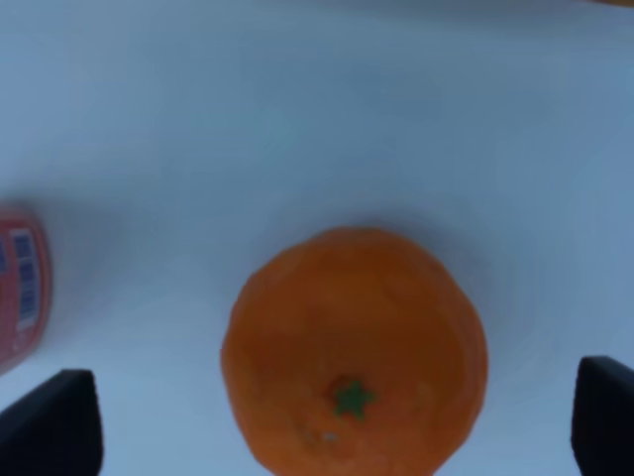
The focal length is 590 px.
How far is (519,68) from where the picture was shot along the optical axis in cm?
18.9

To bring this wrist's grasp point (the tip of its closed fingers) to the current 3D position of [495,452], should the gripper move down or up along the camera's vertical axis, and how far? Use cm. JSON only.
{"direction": "down", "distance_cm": 3.8}

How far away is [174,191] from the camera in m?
0.19

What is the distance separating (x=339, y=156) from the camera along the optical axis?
192 mm

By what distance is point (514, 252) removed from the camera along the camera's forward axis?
0.632 ft

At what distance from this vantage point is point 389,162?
0.629 feet

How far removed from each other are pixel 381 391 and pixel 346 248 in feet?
0.12

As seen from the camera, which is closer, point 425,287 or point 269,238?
point 425,287

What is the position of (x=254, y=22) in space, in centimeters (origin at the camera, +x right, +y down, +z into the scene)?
(-1.9, -6.9, 19.0)

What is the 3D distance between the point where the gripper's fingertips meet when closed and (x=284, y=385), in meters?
0.03

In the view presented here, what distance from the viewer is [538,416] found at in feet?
0.64

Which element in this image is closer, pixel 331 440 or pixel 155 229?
pixel 331 440

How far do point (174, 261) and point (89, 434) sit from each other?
0.283ft

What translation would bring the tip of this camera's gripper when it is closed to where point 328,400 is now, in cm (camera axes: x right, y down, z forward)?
(-0.2, 0.7, 2.2)

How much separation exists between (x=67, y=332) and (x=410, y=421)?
119 millimetres

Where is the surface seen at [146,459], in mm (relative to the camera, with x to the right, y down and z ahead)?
(-57, 73, 201)

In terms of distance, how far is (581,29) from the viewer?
0.19 meters

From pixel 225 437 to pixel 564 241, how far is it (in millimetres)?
128

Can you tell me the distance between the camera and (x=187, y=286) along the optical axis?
19.7 centimetres

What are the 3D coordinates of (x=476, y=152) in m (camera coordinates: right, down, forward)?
(0.051, -0.029, 0.191)

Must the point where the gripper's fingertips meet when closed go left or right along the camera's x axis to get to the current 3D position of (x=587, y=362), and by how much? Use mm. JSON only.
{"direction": "right", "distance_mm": 46}

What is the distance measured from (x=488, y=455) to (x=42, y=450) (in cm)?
14.7

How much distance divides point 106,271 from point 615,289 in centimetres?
16.5

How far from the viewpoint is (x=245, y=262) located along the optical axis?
0.20 metres
